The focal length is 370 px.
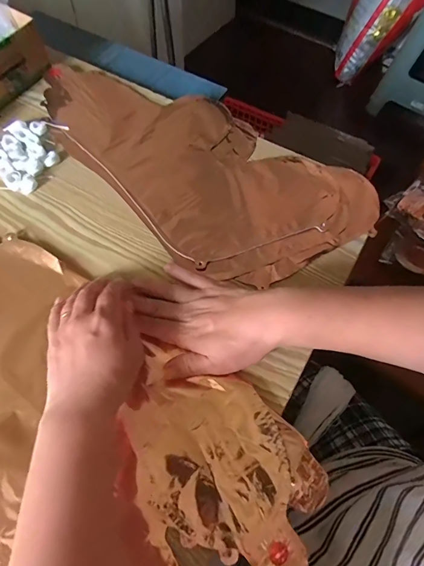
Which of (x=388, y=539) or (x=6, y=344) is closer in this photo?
(x=388, y=539)

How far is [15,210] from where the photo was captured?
44.6 centimetres

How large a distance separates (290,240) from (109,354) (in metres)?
0.245

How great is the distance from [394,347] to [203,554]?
0.230m

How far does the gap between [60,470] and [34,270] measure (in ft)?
0.761

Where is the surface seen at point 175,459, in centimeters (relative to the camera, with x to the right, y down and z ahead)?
(-3.2, 15.6, 32.6)

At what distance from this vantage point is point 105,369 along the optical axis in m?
0.295

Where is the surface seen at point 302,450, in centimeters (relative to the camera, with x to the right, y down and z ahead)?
(7.9, 14.6, 32.2)

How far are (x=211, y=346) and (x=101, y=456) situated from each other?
0.414ft

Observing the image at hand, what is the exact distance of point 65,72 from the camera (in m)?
0.558

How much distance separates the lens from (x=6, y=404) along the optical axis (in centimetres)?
34.0

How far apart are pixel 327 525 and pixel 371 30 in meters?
2.104

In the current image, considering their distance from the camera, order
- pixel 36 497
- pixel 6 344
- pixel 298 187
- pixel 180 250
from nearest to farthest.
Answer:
pixel 36 497 < pixel 6 344 < pixel 180 250 < pixel 298 187

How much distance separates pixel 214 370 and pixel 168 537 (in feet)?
0.450

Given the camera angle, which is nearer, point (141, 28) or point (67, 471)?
point (67, 471)

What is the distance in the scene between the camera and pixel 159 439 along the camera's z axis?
0.331 m

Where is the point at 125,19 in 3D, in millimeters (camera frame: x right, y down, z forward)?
(-268, -814, 1142)

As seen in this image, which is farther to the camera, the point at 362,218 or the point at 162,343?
the point at 362,218

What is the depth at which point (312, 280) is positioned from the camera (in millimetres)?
408

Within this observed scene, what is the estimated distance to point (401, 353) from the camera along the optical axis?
319 mm

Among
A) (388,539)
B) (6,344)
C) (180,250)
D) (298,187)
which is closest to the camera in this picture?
(388,539)

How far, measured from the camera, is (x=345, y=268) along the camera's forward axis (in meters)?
0.415

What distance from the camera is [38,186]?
0.463m
